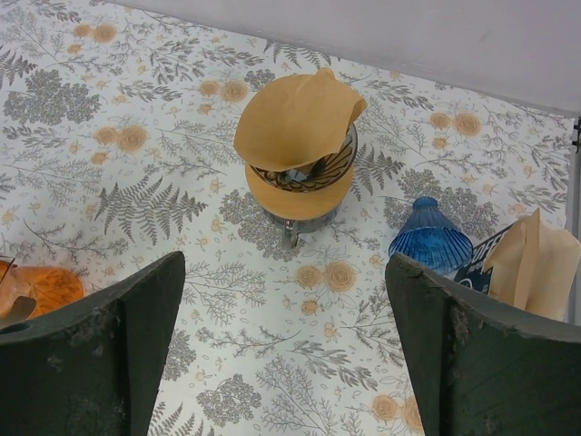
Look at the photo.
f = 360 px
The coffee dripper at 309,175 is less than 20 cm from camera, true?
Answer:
no
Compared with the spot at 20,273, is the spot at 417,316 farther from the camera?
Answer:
no
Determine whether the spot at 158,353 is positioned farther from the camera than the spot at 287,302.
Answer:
no
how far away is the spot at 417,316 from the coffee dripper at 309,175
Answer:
25.8 cm
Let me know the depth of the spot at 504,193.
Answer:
49.5 cm
